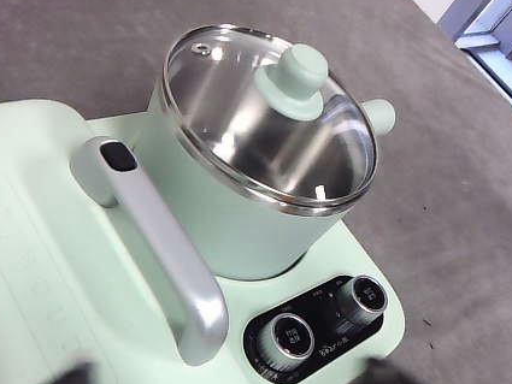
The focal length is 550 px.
Query: Depth to the mint-green knob near (290, 83), please. Roughly is fine.
Result: 33 cm
Query: What's the minimum gripper opening that fits around the mint-green knob near (290, 83)? Roughly is fine.
Result: 4 cm
Query: How much distance separates the camera from the lid near (259, 107)? Roughly is fine.
Result: 33 cm
